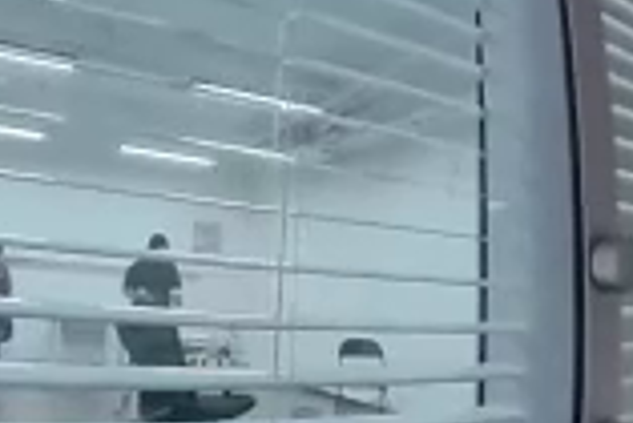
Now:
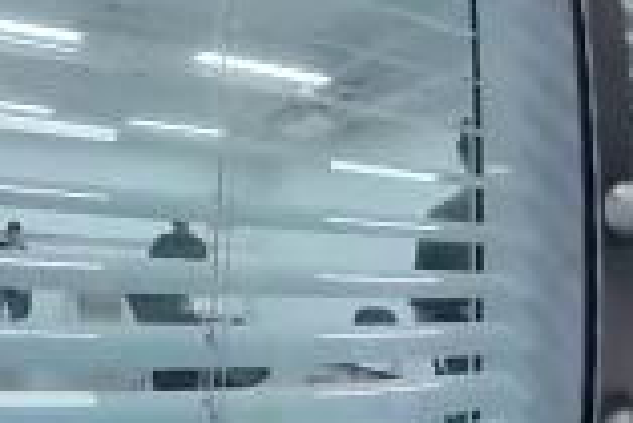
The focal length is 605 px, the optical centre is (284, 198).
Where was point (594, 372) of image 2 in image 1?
[577, 385]
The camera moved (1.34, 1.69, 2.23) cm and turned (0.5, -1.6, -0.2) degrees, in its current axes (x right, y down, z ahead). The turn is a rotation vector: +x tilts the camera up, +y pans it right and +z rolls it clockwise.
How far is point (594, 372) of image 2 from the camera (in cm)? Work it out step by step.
Same point in image 1: (577, 385)
Lens distortion: too large to triangulate
Depth by eye ≈ 23.7 cm
